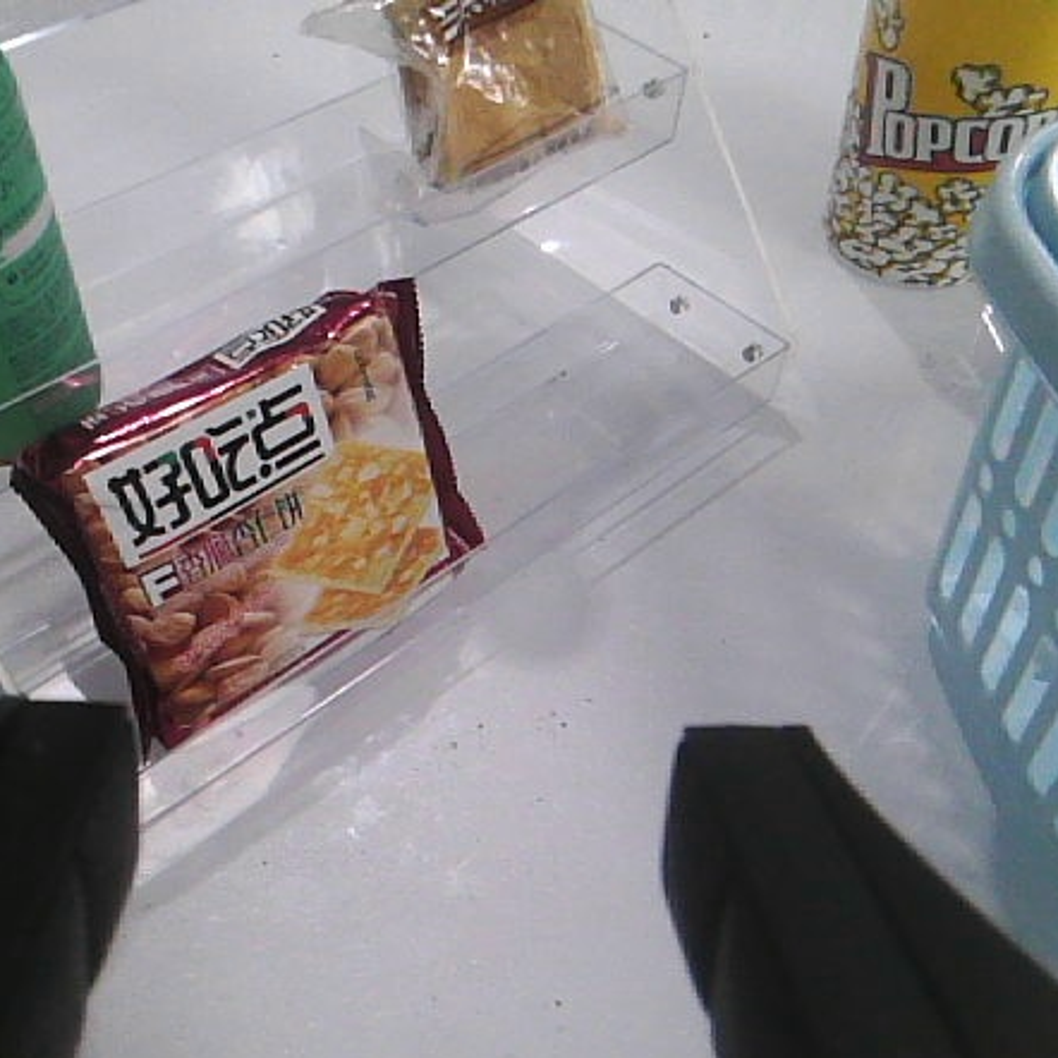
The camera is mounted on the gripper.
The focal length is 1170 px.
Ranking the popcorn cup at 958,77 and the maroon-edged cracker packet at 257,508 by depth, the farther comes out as the popcorn cup.
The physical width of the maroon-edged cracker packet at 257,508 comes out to 135 mm.
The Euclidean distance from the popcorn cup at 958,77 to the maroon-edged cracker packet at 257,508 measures 352 mm.
